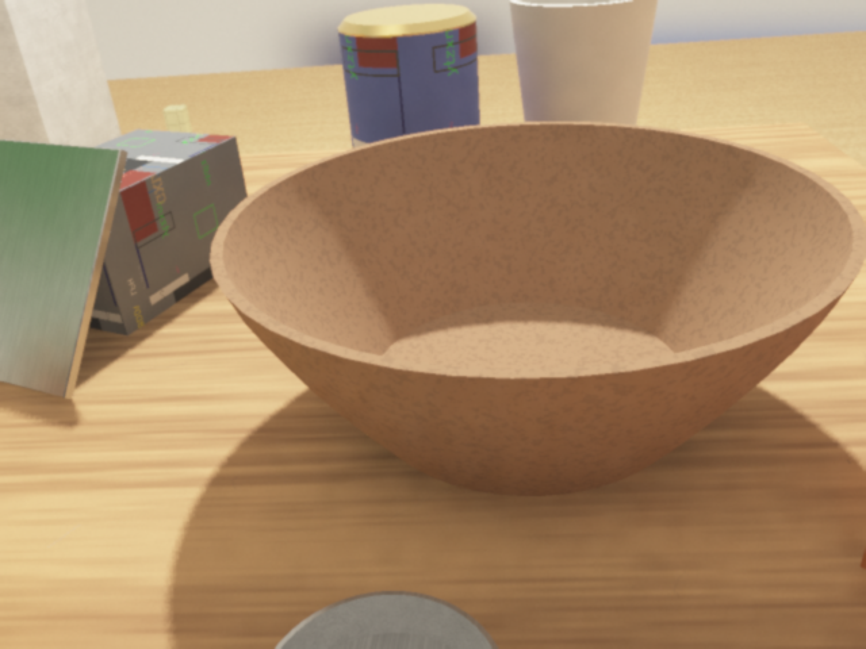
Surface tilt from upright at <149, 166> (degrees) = 90
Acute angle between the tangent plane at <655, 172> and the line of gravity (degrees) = 26
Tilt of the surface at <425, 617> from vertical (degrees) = 9
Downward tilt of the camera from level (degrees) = 30
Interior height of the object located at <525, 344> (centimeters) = 6.9
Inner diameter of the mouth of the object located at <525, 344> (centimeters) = 19.9
